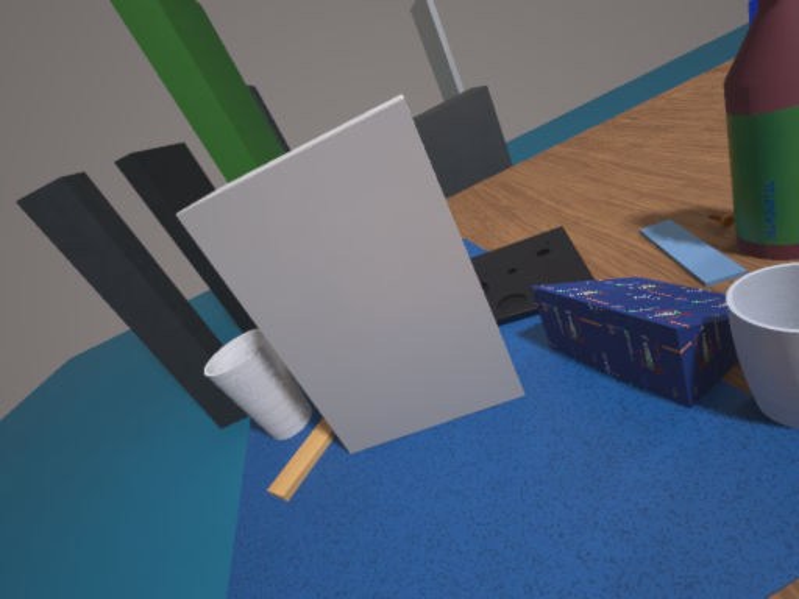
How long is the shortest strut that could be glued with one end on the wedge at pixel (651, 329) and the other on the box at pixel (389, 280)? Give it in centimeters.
3.7 cm.
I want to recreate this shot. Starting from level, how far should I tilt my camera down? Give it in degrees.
25°.
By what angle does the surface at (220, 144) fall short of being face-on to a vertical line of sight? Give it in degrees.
90°.
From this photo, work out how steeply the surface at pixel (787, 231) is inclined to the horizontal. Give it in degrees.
90°.
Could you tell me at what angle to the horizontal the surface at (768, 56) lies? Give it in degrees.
62°.
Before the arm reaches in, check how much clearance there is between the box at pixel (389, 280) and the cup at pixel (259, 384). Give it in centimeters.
4.7 cm.
